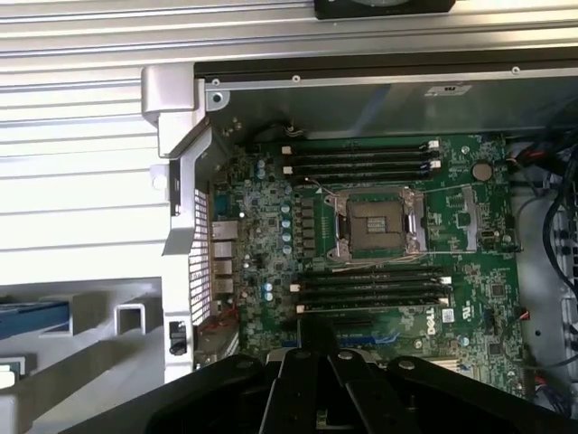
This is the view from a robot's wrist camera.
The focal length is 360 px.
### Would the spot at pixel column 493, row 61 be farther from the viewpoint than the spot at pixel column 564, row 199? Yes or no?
no

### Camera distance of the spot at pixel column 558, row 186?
14.1 inches

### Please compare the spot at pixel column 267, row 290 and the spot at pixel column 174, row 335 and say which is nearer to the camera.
the spot at pixel column 174, row 335

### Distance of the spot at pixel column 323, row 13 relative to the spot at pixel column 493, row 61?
9.5 inches

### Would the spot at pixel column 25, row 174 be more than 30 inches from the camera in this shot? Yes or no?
no

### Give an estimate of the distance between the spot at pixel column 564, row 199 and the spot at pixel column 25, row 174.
22.2 inches

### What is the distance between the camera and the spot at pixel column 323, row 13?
15.8 inches

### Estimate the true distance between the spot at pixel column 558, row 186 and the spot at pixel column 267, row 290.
12.4 inches

